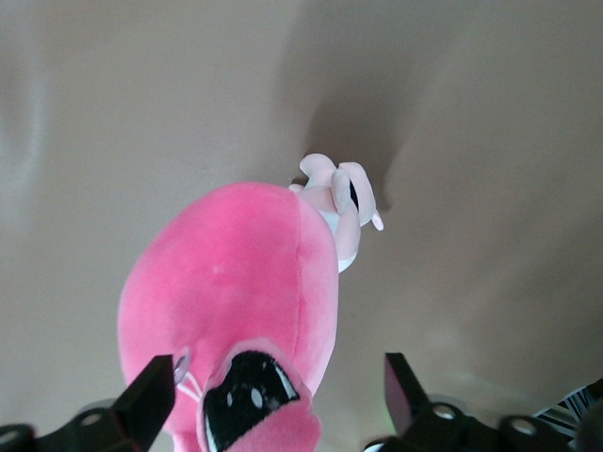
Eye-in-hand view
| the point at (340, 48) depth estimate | 0.425 m |
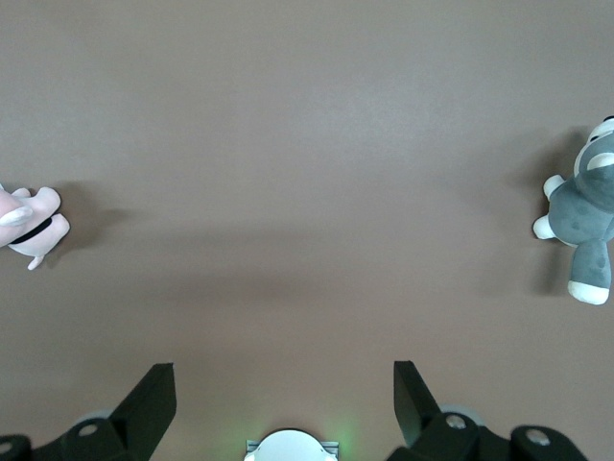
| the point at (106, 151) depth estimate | 0.652 m |
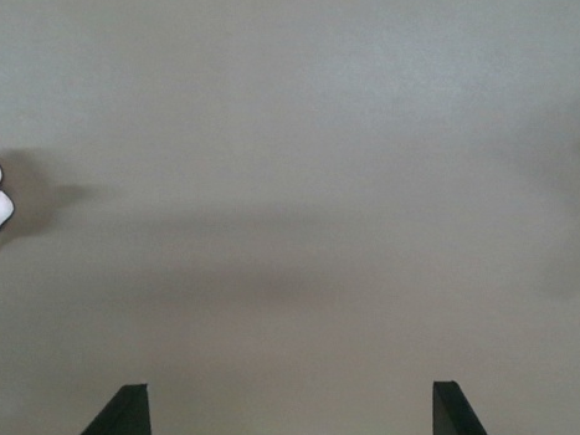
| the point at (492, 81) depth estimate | 0.608 m |
